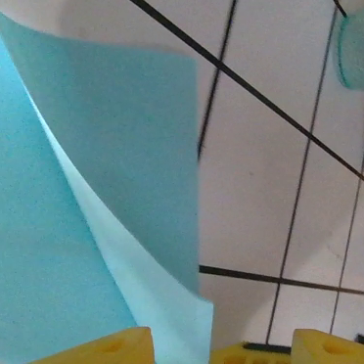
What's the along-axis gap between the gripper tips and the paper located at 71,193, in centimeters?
Approximately 5.9 cm
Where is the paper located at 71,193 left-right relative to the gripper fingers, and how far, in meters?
Left: 0.054 m
